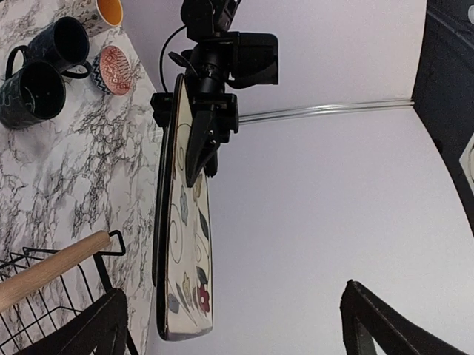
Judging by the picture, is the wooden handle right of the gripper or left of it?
Left.
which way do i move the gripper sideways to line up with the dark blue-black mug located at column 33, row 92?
Left.
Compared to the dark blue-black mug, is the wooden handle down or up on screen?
Down.
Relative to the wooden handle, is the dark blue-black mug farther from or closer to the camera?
Farther.
